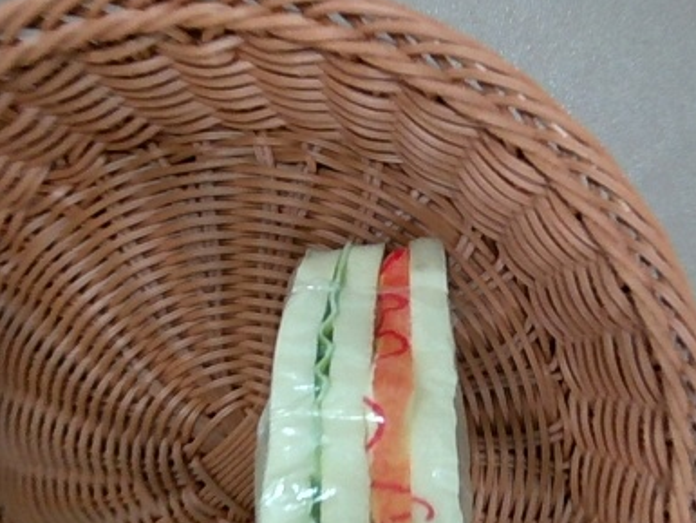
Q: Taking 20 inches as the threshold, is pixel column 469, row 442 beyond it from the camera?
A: no
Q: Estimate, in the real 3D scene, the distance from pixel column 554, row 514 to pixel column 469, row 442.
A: roughly 1.7 inches
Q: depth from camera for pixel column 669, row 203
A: roughly 8.8 inches
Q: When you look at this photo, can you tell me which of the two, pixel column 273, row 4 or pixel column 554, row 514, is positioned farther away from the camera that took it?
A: pixel column 554, row 514
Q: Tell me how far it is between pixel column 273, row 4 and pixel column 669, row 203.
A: roughly 5.4 inches
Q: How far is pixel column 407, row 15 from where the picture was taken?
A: roughly 7.1 inches
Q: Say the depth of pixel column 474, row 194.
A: roughly 8.3 inches
